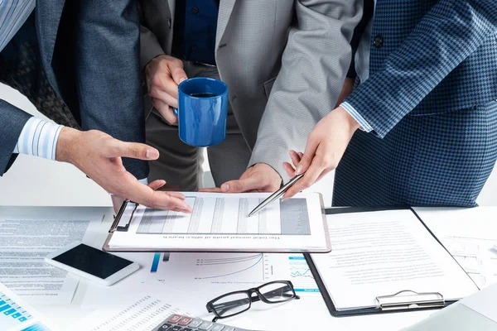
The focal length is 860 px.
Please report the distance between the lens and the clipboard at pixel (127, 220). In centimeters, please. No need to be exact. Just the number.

121

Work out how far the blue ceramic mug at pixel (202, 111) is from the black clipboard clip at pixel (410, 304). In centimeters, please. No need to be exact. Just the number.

41

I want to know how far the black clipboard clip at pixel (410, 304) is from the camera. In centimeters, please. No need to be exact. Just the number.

115

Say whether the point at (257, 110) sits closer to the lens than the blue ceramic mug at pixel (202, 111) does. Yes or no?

No.

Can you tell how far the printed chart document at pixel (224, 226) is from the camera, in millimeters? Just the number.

1201

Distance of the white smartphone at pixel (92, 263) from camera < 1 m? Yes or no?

No.

